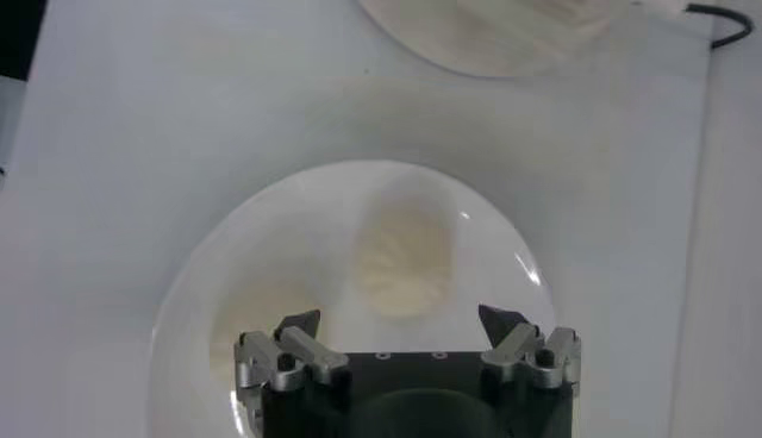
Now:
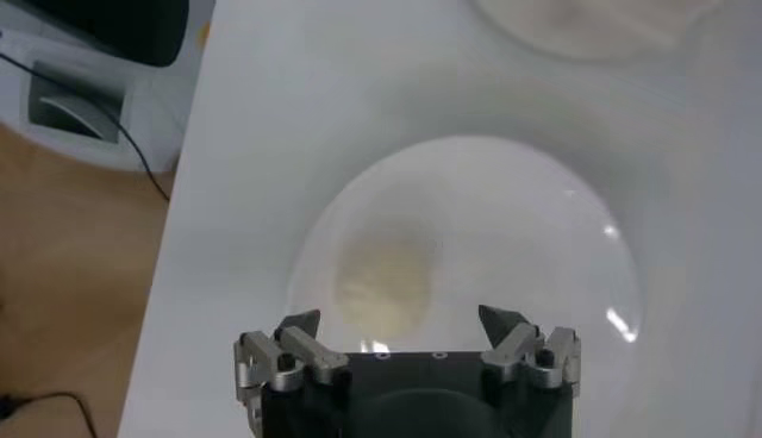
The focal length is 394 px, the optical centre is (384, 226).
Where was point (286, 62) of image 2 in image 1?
[145, 77]
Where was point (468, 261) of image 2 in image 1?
[374, 298]
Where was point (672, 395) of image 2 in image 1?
[596, 420]
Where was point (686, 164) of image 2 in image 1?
[593, 182]
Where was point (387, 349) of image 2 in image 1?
hidden
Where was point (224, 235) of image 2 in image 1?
[67, 288]
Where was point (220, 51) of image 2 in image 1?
[56, 63]
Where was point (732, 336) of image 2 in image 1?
[647, 352]
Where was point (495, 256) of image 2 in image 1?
[404, 290]
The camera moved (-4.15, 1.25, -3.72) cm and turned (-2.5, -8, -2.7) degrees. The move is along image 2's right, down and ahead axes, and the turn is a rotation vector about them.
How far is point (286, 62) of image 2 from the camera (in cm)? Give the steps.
Same point in image 1: (145, 77)
Lens distortion: small
Corrected for the turn = (145, 77) rotated by (2.5, 8, 2.7) degrees = (218, 59)
Parallax in x = 218 − 286 = -68 px
Pixels from centre = 218 − 384 = -166 px
Depth = (focal length × move right − pixels from centre × move ahead) / parallax = (394 × (-4.15) − (-166) × (-3.72)) / (-68) = (-1635.1 − 617.52) / (-68) = -2252.62 / (-68) = 33.1 cm
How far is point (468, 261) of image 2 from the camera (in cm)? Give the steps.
Same point in image 1: (374, 298)
Lens distortion: small
Corrected for the turn = (374, 298) rotated by (2.5, 8, 2.7) degrees = (426, 281)
Parallax in x = 426 − 468 = -42 px
Pixels from centre = 426 − 384 = 42 px
Depth = (focal length × move right − pixels from centre × move ahead) / parallax = (394 × (-4.15) − 42 × (-3.72)) / (-42) = (-1635.1 − (-156.24)) / (-42) = -1478.86 / (-42) = 35.2 cm
